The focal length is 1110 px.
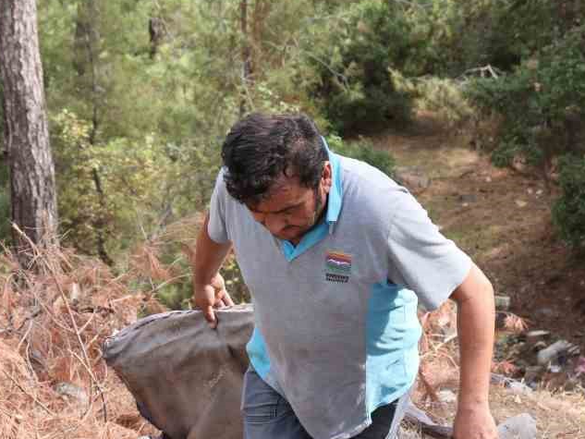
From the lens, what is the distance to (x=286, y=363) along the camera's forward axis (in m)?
2.67

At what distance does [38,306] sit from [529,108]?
7117 millimetres

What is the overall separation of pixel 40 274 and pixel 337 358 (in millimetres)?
3672

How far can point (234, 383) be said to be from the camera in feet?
10.7

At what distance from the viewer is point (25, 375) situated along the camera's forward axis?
4906mm

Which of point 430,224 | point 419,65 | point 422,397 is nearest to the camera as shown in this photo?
point 430,224

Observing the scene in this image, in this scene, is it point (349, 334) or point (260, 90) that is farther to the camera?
point (260, 90)

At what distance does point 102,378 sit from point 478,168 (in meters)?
10.7

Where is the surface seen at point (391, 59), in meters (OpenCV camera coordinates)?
(1.46, -2.34, 16.56)

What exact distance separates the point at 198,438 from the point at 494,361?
4299mm

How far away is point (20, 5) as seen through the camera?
334 inches

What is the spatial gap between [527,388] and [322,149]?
3352 millimetres

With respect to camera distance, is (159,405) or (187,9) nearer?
(159,405)

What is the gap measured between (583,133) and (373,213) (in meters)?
9.05

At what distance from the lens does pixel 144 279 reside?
6508 mm

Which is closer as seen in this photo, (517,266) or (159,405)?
(159,405)

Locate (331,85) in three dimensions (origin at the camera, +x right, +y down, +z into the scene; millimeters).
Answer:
(562, -1914, 16171)

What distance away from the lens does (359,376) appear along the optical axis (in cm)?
266

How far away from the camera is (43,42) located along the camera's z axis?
1298 cm

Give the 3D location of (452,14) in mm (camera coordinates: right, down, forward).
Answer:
(2145, -2730, 15113)

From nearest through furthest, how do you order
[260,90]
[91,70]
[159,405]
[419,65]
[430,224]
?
1. [430,224]
2. [159,405]
3. [260,90]
4. [91,70]
5. [419,65]

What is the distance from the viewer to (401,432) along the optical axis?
353cm

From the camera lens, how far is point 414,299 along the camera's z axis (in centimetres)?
272
